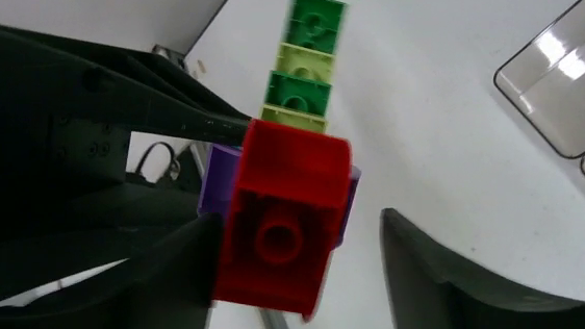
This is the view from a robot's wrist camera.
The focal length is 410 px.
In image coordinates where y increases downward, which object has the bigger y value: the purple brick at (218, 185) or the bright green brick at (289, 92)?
the purple brick
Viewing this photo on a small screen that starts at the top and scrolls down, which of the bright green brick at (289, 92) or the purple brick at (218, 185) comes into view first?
the bright green brick
